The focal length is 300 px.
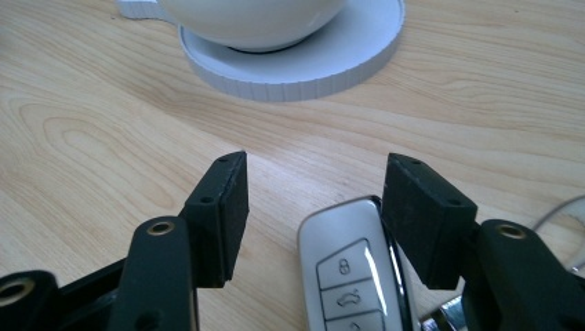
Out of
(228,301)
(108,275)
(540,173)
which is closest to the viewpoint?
(108,275)

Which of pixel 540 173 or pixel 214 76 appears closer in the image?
pixel 540 173

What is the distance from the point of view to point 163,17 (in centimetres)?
25.7

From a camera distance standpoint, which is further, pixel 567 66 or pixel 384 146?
pixel 567 66

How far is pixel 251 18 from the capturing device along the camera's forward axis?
0.504 ft

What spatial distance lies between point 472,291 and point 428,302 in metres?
0.060

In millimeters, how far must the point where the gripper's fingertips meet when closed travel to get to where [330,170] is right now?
51

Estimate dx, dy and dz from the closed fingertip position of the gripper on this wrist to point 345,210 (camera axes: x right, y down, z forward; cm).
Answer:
(1.3, 1.1, 0.7)

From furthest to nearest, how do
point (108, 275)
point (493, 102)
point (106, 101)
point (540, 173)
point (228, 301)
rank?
point (106, 101)
point (493, 102)
point (540, 173)
point (228, 301)
point (108, 275)

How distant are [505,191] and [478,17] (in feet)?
0.499

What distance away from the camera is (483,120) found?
171 millimetres

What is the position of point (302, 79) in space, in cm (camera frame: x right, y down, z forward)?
(0.7, -5.2, 18.1)

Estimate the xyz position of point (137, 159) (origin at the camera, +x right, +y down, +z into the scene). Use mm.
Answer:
(-91, -4, 176)

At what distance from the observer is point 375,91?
0.625 feet

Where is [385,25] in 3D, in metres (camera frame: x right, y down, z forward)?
(0.064, -0.096, 0.205)

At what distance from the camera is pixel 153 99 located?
0.204 m

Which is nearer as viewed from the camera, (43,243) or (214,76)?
(43,243)

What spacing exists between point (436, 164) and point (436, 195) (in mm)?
93

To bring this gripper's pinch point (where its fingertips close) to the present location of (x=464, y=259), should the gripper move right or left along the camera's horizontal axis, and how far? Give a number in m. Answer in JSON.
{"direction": "right", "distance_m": 0.032}

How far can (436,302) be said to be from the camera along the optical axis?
118 millimetres

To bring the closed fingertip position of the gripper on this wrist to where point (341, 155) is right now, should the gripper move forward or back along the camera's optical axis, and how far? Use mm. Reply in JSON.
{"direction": "forward", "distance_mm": 54}

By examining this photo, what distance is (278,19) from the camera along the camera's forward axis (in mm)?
157

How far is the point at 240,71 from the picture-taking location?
19.1 centimetres

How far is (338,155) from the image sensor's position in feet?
0.545

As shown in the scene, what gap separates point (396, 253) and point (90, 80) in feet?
0.784

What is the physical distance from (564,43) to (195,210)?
26.3 centimetres

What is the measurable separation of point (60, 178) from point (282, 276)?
143mm
